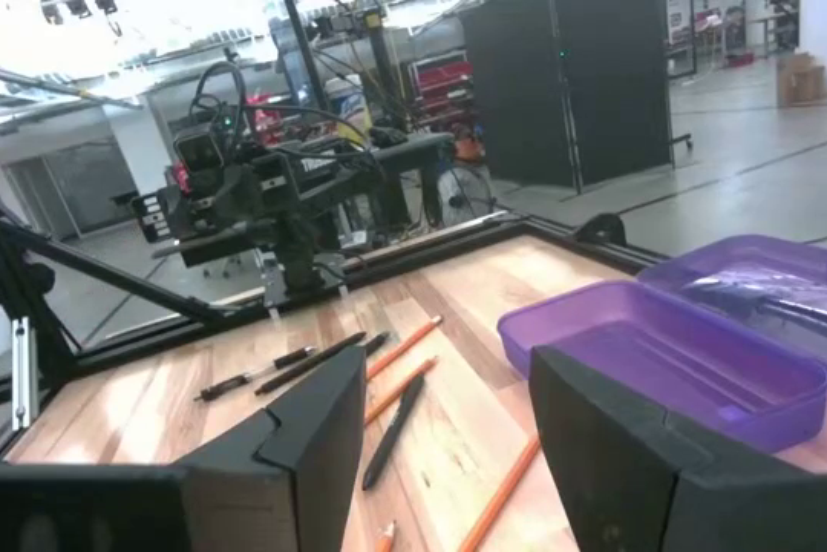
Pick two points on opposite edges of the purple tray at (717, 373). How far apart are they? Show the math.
Real size ≈ 23.9 cm
Edge pixels: (518, 310), (824, 405)
Apparent size = sqrt((824 - 518)^2 + (405 - 310)^2) = 320 px
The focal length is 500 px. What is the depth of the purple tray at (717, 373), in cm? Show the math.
Distance from the camera = focal length * real size / apparent size = 500 * 23.9 / 320 = 37.3 cm
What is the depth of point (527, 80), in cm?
405.2
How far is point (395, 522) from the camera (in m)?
0.319
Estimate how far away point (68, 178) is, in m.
4.133
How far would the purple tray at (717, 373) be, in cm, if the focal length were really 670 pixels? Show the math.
Distance from the camera = focal length * real size / apparent size = 670 * 23.9 / 320 = 50.0 cm
